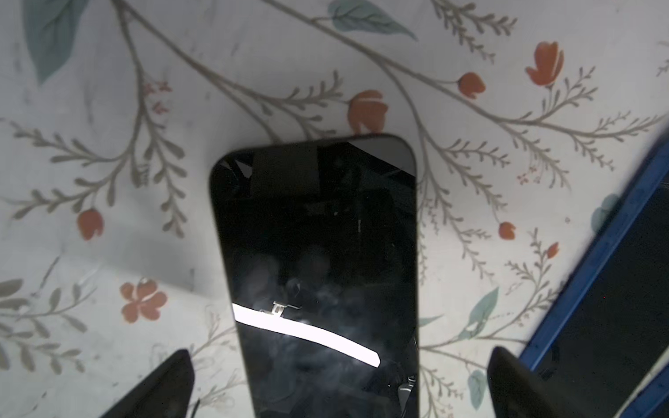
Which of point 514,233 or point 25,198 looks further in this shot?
point 514,233

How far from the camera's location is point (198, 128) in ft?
0.33

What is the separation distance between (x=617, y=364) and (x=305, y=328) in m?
0.16

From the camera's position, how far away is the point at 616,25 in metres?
0.11

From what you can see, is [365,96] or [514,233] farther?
[514,233]

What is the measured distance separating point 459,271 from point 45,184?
155mm

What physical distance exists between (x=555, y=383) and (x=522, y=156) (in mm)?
111

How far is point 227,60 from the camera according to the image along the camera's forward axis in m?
0.10

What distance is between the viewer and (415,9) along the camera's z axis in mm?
100

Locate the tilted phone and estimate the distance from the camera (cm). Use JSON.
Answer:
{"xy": [317, 274], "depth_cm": 11.5}

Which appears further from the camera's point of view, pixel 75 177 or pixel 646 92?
pixel 646 92

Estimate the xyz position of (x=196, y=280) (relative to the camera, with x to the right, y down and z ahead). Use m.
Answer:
(-0.052, 0.025, 0.113)

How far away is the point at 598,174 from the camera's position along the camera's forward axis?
0.13 meters

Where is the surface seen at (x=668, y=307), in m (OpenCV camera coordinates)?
(0.168, 0.046, 0.149)

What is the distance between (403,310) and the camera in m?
0.12

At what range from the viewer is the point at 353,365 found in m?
0.13

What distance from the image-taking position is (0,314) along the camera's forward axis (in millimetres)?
105

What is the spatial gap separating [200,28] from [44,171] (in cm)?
6.6
